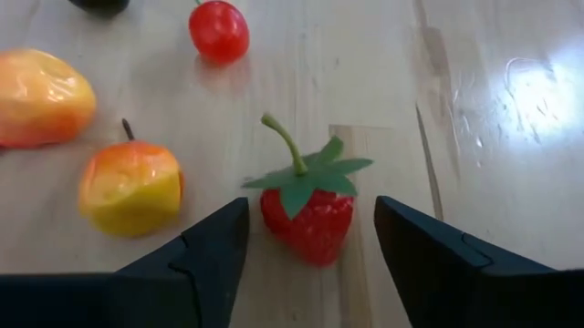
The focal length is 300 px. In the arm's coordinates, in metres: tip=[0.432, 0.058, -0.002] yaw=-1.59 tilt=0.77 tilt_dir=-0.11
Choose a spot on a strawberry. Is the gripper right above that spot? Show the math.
Strawberry: at (306, 211)
Spot straight below the gripper: (319, 212)
Gap right in the picture ≈ -0.008 m
Gap up in the picture ≈ -0.005 m
Picture right, in the arm's axes = (cos(yaw), sin(yaw)) = (cos(-1.59), sin(-1.59)) = (-0.019, -1.000)
Picture up, in the arm's axes = (-sin(yaw), cos(yaw)) = (1.000, -0.019)
Move = gap right × picture right + gap up × picture up = -0.008 × (-0.019, -1.000) + (-0.005) × (1.000, -0.019) = (-0.005, 0.008) m
Target = tip + move = (0.432, 0.058) + (-0.005, 0.008) = (0.427, 0.066) m
Length of the move = √((-0.005)² + 0.008²) = 0.009 m
Lined up (within 0.02 m)? 0.009 < 0.02, so yes
